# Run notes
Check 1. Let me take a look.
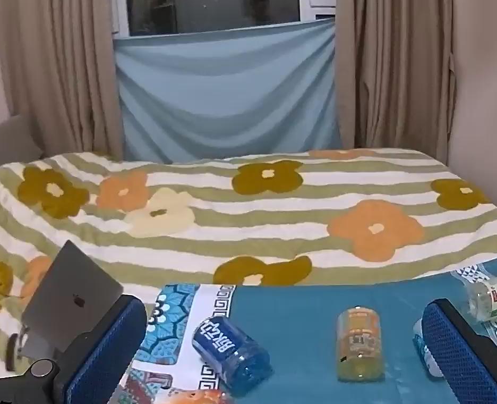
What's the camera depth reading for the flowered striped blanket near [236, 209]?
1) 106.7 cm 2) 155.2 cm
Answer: 1
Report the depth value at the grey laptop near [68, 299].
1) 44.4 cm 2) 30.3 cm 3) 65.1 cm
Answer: 3
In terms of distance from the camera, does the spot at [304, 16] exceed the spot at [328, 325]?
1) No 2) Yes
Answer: 2
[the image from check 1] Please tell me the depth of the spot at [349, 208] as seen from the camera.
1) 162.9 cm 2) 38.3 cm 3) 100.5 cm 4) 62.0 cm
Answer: 3
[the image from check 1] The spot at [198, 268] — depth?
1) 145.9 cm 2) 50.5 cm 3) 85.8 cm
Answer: 3
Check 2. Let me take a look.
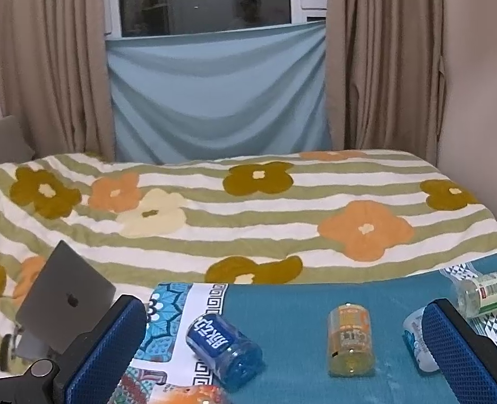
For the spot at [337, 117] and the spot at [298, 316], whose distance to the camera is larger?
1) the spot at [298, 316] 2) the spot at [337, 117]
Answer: 2
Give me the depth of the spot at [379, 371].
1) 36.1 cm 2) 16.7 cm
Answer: 1
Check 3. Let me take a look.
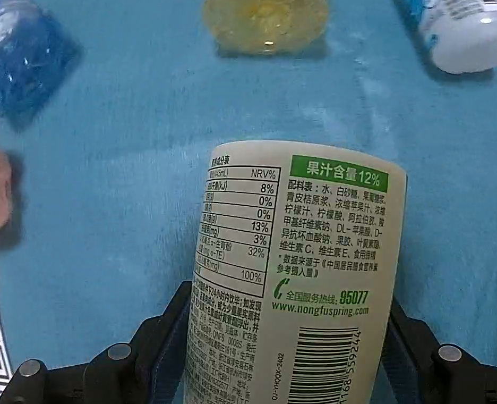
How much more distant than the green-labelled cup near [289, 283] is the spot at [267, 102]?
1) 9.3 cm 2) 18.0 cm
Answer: 1
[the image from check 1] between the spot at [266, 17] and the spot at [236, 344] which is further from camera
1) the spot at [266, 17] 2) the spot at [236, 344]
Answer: 1
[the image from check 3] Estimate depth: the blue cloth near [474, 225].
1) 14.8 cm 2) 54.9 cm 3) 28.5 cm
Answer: 1
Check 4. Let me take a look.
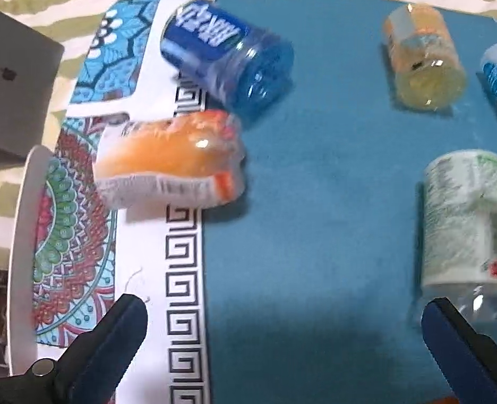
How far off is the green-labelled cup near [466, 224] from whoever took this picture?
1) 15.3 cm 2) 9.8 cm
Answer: 1
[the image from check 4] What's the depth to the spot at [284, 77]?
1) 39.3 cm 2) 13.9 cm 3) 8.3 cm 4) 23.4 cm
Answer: 4
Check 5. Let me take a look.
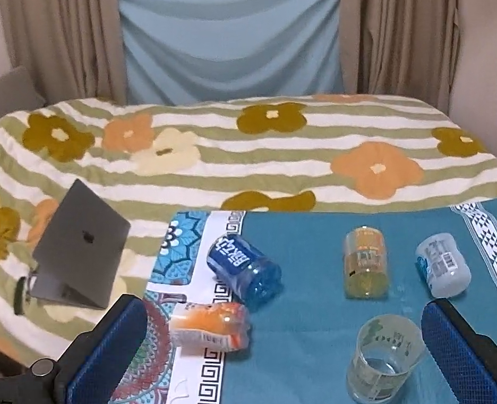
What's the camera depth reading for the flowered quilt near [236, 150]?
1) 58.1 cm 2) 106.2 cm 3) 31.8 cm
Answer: 2
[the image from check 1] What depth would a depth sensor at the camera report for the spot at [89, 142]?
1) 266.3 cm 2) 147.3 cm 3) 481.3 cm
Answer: 2
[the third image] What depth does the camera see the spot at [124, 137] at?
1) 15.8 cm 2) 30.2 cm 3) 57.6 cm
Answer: 1
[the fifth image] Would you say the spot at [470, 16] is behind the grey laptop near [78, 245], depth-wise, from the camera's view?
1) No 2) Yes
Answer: 2
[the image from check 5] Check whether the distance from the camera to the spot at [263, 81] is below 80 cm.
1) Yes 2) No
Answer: 2
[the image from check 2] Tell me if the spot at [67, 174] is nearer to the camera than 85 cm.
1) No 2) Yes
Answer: 1
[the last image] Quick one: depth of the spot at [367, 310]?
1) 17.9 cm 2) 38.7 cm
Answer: 2
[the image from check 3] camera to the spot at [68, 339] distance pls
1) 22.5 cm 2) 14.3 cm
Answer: 2
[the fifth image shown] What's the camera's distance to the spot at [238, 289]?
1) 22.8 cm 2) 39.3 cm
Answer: 2
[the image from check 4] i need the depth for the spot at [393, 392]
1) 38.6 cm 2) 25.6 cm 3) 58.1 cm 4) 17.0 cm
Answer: 4
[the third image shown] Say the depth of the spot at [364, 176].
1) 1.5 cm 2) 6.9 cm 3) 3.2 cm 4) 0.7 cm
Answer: 2
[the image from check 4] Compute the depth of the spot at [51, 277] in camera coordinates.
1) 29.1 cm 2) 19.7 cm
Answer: 2
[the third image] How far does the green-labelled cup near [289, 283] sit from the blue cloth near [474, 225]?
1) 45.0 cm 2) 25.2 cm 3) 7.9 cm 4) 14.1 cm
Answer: 4
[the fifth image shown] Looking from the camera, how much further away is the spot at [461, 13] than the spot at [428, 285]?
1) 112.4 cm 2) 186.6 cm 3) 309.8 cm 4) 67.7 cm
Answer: 4
